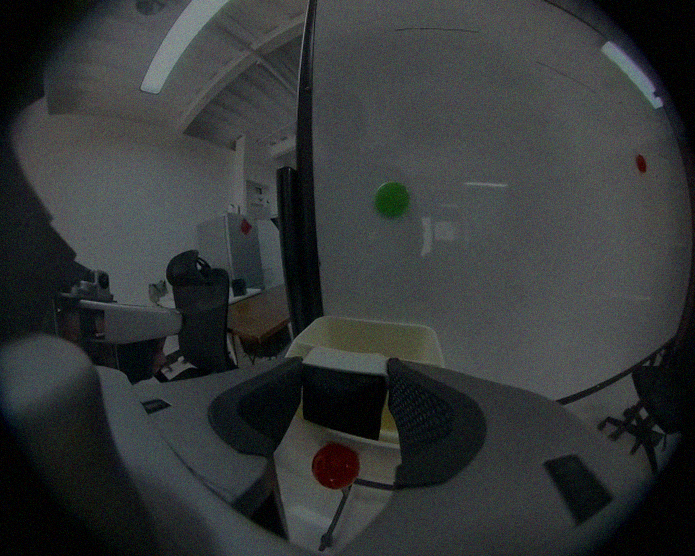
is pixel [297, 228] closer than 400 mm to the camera Yes
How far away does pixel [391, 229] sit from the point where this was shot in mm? Pixel [391, 229] sits about 188 mm away.
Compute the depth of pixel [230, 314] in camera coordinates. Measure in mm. It's about 1051 mm away.
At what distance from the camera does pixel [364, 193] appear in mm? 186 mm.
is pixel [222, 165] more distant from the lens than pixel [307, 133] Yes
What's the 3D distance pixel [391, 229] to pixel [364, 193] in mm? 55 mm
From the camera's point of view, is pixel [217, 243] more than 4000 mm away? No
